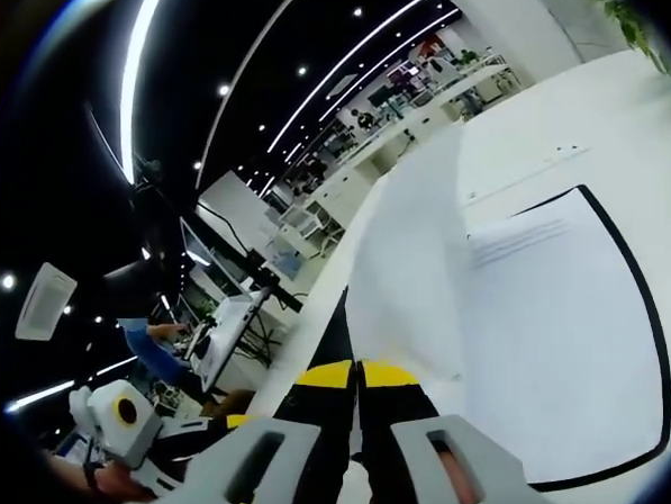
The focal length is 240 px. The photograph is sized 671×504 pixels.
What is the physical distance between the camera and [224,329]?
569 mm

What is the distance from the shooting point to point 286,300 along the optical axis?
69.1 centimetres

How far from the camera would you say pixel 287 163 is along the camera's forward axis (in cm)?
561.6

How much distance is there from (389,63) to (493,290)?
6755 millimetres

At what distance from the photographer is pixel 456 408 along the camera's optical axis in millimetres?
149

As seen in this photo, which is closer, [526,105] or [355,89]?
[526,105]

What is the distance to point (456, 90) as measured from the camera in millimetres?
1706

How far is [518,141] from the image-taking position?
1.181 ft

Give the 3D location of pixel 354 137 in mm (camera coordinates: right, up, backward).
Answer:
(436, 2825, -5391)

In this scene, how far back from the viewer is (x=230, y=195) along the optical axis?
447.6 cm

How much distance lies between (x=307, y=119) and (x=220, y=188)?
9.087 feet

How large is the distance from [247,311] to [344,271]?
25.3 centimetres

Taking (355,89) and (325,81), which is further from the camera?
(355,89)

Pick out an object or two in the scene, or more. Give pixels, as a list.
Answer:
- sheet beneath [556,322]

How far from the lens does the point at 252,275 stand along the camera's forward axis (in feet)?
2.123

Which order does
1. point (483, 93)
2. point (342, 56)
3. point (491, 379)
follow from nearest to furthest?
point (491, 379)
point (483, 93)
point (342, 56)

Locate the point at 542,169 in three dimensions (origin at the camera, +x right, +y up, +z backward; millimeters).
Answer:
(329, 139, -257)

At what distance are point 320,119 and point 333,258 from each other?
5806mm
